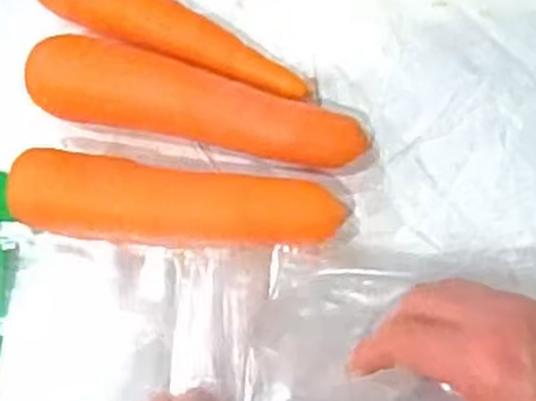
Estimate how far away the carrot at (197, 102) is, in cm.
45.3
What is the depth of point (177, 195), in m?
0.433
